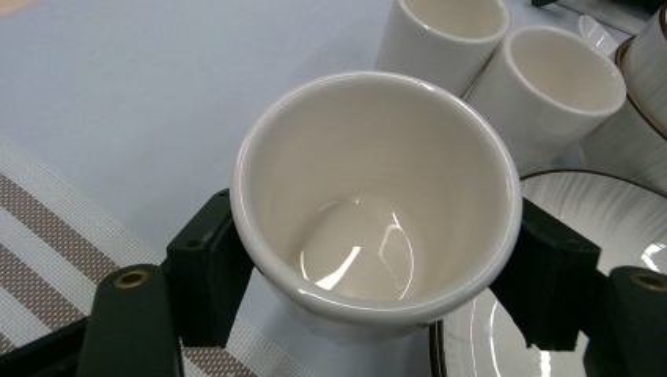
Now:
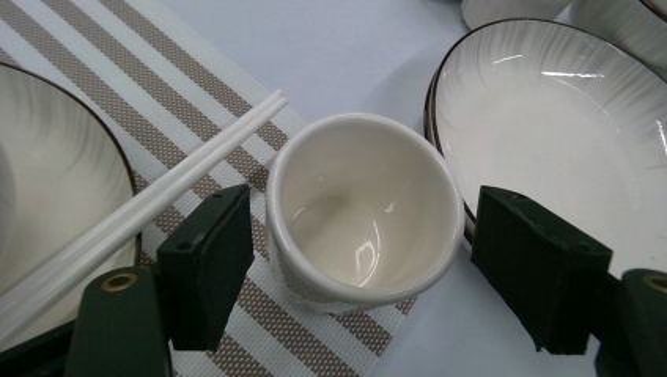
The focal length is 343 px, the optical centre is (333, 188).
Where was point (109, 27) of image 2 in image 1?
[20, 249]
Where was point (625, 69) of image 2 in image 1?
[661, 213]
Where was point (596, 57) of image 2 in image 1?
[623, 201]
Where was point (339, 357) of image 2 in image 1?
out of view
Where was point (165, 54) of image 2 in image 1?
[94, 276]
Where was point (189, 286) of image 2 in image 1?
on the gripper
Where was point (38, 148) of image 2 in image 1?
out of view
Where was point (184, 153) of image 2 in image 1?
out of view
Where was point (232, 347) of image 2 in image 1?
out of view
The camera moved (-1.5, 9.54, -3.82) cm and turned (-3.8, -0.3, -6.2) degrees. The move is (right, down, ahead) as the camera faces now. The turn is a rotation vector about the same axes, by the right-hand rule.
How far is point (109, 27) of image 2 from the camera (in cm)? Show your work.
Same point in image 1: (20, 249)
Lens distortion: small
With the camera's turn undone = (20, 249) rotated by (3.8, 0.3, 6.2) degrees = (22, 192)
Disparity in y = 192 - 27 = 165 px
Pixels from centre = 192 - 188 = 4 px
Depth = (focal length * move down - pixels from centre * move ahead) / disparity = (343 * 9.54 - 4 * (-3.82)) / 165 = (3272.22 - (-15.28)) / 165 = 3287.5 / 165 = 19.9 cm
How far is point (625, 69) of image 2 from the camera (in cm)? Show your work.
Same point in image 1: (661, 213)
Lens distortion: small
With the camera's turn undone = (661, 213) rotated by (3.8, 0.3, 6.2) degrees = (659, 226)
Disparity in y = 226 - 69 = 157 px
Pixels from centre = 226 - 188 = 38 px
Depth = (focal length * move down - pixels from centre * move ahead) / disparity = (343 * 9.54 - 38 * (-3.82)) / 157 = (3272.22 - (-145.16)) / 157 = 3417.38 / 157 = 21.8 cm
